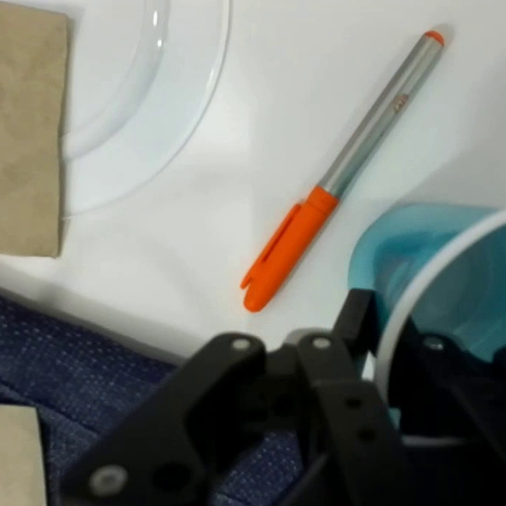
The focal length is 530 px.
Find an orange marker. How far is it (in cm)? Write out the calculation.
Pixel: (296, 232)
Opposite edges: (245, 306), (435, 31)
Size in pixels = √((435 − 245)² + (306 − 31)²) = 334 px
Actual size ≈ 13.9 cm
Depth = focal length × actual size / size in pixels = 530 × 13.9 / 334 = 22.1 cm
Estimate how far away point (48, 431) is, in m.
0.27
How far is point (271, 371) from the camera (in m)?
0.12
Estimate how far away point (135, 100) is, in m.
0.23
